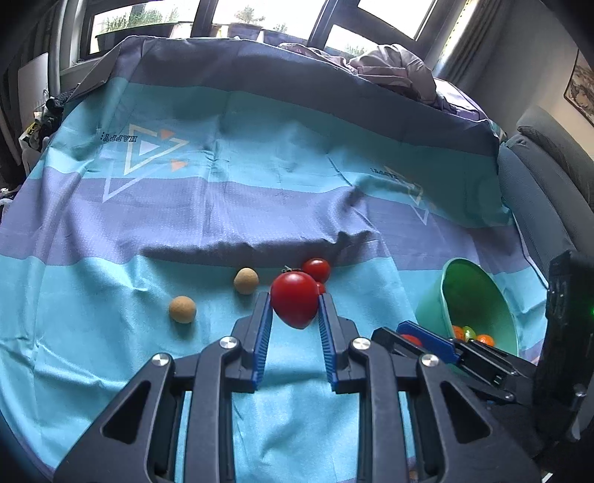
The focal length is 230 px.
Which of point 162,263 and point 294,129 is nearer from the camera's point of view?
point 162,263

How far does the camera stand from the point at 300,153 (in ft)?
1.393

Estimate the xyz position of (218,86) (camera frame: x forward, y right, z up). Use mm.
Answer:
(370, -165, 325)

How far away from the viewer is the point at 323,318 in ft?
0.322

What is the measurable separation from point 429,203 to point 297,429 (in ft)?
1.843

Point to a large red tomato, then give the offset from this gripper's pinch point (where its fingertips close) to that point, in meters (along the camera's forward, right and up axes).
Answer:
[294, 304], offset (-0.016, -0.001, 0.004)

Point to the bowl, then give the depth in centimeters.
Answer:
(431, 305), 22.4 centimeters

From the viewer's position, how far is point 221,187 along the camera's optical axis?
31.4 cm

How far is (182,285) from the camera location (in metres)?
0.205

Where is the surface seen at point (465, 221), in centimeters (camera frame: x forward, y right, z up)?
(55.2, 51.0, 6.7)

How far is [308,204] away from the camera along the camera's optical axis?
34.4 centimetres

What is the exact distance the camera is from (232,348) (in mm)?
73

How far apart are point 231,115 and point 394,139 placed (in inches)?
17.08

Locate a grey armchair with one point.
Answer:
(550,178)

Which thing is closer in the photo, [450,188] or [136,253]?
[136,253]

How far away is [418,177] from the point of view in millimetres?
560

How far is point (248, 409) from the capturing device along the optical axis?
0.511ft

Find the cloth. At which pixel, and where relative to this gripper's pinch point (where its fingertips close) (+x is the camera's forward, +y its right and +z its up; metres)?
[297,186], offset (0.239, 0.000, 0.129)

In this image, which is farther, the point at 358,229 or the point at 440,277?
the point at 358,229

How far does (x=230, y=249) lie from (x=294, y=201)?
14.9cm

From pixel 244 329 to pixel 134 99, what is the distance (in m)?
0.498
